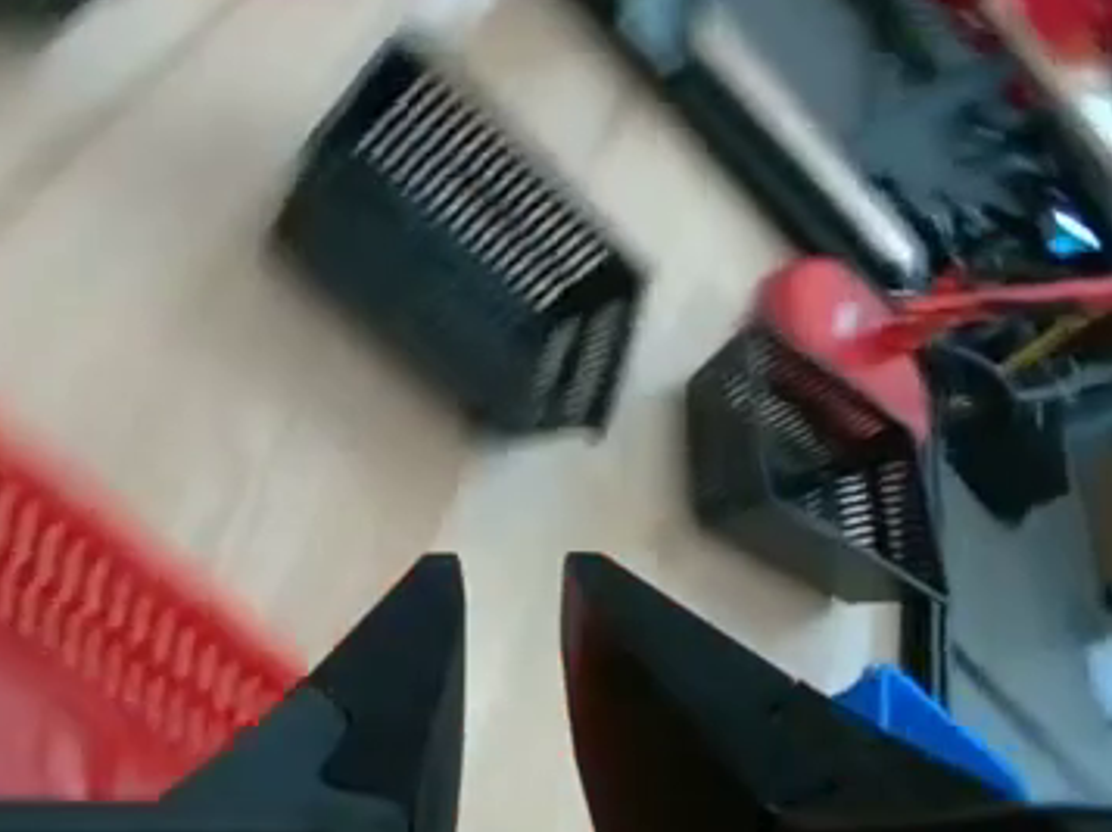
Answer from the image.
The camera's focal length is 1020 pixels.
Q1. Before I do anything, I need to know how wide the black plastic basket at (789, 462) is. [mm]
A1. about 166 mm

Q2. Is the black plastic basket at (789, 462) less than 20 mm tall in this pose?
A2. no

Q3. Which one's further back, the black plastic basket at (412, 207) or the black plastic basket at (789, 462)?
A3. the black plastic basket at (789, 462)

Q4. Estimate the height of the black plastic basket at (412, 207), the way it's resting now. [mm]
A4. about 53 mm

